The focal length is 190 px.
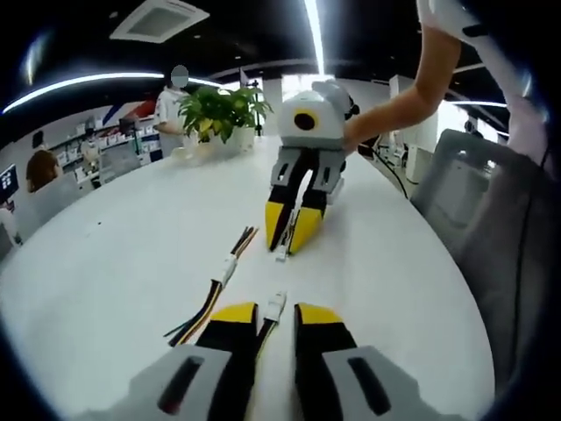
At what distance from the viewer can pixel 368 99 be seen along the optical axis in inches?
170.91

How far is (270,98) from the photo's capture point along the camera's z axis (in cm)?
504.3

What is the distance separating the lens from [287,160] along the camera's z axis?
0.218 metres

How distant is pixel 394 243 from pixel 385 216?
69 mm

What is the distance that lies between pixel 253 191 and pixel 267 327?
0.262m

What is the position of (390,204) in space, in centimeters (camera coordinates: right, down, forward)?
(19.3, -2.3, 27.7)

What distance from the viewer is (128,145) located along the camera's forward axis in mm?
1648

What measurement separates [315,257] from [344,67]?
603.9 centimetres

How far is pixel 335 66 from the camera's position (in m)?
3.833

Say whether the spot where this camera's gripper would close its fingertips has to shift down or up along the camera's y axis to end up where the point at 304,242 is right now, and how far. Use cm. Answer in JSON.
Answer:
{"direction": "up", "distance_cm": 2.4}

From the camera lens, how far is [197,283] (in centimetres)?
14.6

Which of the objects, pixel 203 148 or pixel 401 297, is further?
pixel 203 148

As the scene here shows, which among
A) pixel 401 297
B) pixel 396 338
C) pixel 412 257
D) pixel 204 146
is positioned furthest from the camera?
pixel 204 146

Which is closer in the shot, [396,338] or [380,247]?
[396,338]

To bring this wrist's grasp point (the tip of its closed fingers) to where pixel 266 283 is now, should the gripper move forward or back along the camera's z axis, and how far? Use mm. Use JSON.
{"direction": "forward", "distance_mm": 23}

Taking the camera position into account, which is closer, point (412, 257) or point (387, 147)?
point (412, 257)

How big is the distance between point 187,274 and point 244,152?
2.119 feet

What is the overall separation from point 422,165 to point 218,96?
3856mm

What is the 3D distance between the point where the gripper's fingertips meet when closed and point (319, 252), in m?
0.074

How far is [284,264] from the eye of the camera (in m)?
0.169

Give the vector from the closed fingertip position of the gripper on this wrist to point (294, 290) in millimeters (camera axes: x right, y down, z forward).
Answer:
(16, 8, 16)

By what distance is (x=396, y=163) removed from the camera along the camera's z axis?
3993 mm

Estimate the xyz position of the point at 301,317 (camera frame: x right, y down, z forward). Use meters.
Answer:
(0.013, 0.056, 0.093)

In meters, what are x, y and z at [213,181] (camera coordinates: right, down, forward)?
(-0.153, -0.085, 0.410)

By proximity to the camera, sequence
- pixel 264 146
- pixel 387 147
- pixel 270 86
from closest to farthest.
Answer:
pixel 264 146, pixel 387 147, pixel 270 86

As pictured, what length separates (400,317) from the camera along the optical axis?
4.06 inches

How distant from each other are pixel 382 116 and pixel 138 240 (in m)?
0.417
